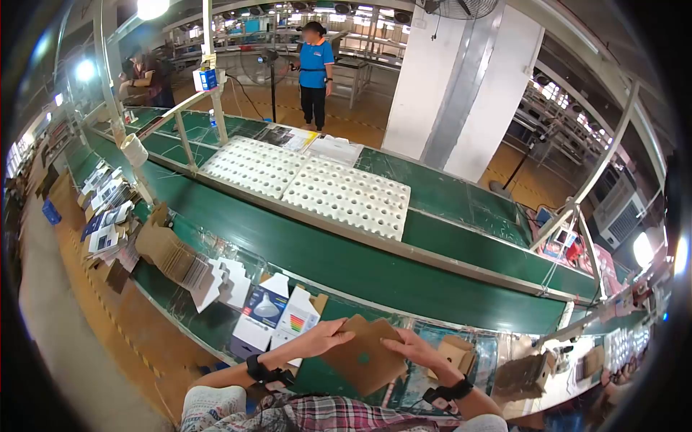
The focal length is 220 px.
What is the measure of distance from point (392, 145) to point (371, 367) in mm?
2283

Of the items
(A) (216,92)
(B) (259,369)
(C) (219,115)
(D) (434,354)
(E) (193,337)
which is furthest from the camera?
(C) (219,115)

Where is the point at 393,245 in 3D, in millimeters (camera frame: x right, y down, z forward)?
(189, 144, 804)

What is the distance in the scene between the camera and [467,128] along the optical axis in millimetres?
1866

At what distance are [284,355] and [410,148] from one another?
2367mm

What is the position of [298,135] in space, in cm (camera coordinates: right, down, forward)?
(-28.0, -46.1, 135.8)

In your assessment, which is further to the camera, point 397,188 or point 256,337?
point 397,188

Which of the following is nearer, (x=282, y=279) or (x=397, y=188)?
(x=282, y=279)

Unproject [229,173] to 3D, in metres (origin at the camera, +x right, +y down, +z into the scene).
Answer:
(-0.584, -0.176, 1.032)

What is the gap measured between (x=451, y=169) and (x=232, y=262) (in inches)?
93.81

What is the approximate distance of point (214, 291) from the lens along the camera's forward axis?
60.4 cm

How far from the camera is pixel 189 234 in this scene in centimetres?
80.9

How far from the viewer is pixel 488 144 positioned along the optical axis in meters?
1.88

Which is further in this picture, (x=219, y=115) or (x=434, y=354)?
(x=219, y=115)

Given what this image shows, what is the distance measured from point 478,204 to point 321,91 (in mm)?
1926

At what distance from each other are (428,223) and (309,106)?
199.4 cm

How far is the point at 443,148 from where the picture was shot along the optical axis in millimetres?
2164

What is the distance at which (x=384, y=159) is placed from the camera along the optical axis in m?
1.26

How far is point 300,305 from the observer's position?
2.176 ft

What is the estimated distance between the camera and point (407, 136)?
2183mm

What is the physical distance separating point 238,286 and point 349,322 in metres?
0.50

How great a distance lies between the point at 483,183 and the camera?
2354mm

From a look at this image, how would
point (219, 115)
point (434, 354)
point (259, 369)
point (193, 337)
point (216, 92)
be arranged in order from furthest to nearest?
1. point (219, 115)
2. point (216, 92)
3. point (193, 337)
4. point (434, 354)
5. point (259, 369)
